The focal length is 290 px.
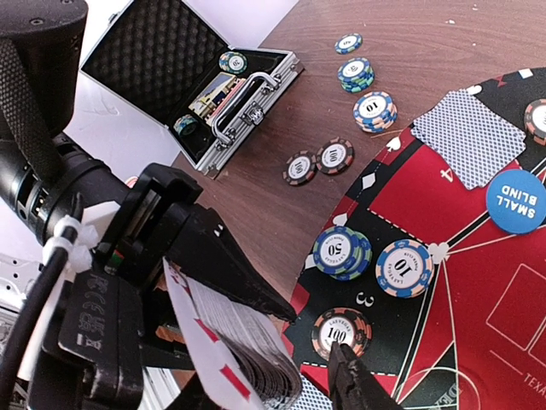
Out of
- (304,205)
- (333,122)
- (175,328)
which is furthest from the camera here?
(333,122)

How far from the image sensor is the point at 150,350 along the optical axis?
11.6 cm

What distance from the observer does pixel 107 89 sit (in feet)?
1.336

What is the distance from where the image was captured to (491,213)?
0.162 metres

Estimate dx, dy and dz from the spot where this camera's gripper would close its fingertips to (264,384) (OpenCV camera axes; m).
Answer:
(-0.006, 0.014, 0.003)

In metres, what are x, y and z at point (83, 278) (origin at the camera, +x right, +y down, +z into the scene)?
(-0.053, 0.020, 0.065)

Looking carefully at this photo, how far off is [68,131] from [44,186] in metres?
0.423

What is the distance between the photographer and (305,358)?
204mm

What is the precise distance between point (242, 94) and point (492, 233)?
30.7 centimetres

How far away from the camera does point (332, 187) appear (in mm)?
264

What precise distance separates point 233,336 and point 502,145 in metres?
0.224

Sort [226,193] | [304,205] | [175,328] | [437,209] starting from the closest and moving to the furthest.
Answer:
[175,328], [437,209], [304,205], [226,193]

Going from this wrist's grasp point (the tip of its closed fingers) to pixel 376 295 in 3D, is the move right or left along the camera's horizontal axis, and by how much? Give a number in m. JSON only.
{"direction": "right", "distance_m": 0.071}

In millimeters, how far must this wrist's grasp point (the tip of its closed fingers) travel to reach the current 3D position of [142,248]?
70

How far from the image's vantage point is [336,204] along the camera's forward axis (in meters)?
0.254

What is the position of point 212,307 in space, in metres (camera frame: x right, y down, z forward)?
(-0.025, 0.040, 0.103)

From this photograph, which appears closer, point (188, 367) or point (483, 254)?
point (188, 367)

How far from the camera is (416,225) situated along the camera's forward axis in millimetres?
199

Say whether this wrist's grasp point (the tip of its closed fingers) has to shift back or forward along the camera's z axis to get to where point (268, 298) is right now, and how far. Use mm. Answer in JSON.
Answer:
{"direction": "forward", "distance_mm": 42}

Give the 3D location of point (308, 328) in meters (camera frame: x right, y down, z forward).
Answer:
(0.025, 0.100, 0.215)

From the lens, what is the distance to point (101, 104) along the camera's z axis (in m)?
0.443

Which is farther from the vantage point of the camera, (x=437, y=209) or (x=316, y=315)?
(x=316, y=315)

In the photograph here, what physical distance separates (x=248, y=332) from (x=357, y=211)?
160mm

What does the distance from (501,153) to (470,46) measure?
0.459ft

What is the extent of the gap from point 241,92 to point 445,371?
0.350 m

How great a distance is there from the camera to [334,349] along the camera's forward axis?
84mm

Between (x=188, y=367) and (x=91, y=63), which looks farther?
(x=91, y=63)
